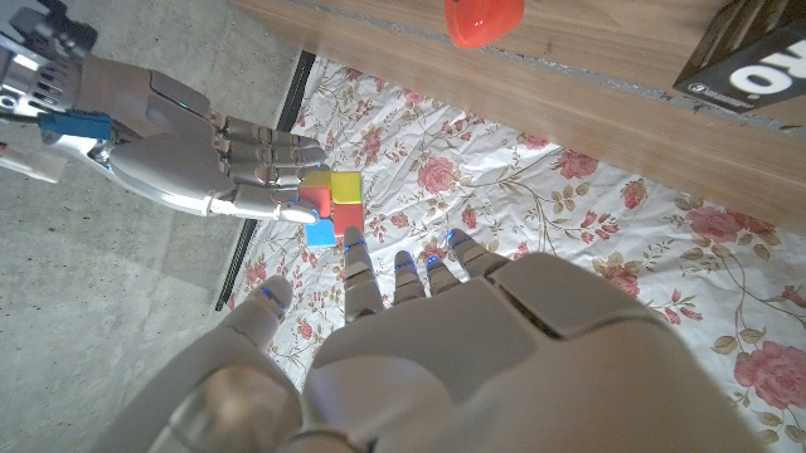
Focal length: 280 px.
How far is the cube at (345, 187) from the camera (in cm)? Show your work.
True span ≈ 2.5 cm
Opposite edges: (330, 189), (360, 187)
Span in the image = √((360 - 330)² + (189 - 187)²) = 30 px
Distance from the camera = focal length × true span / span in the image = 280 × 2.5 / 30 = 23.3 cm
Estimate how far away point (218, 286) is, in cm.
105.7
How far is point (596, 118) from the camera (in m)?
0.367
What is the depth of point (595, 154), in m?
0.483
